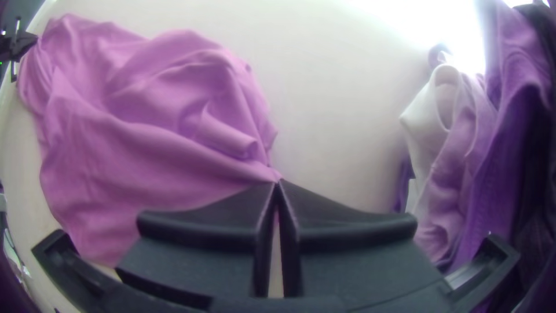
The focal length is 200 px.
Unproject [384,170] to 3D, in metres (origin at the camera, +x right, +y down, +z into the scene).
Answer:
(0.090, 0.032, 0.150)

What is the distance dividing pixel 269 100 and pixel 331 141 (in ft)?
0.190

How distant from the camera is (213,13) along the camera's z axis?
0.557ft

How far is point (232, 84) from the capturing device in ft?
0.367

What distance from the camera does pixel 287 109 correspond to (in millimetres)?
154

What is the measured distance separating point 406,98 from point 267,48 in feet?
0.472

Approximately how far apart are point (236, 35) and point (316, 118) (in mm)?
106

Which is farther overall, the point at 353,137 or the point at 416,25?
the point at 416,25

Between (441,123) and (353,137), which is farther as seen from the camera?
(353,137)

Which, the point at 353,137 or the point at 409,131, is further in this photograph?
the point at 353,137

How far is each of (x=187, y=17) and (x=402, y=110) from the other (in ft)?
0.775

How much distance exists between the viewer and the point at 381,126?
6.26 inches

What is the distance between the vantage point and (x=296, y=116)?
0.502 feet

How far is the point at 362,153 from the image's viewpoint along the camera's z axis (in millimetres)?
152

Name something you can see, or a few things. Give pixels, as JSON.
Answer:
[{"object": "shirt", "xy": [128, 168]}]

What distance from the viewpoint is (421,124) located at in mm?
110

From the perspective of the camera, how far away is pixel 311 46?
0.170 m

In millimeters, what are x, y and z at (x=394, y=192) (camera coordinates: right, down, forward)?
(101, 51, 147)
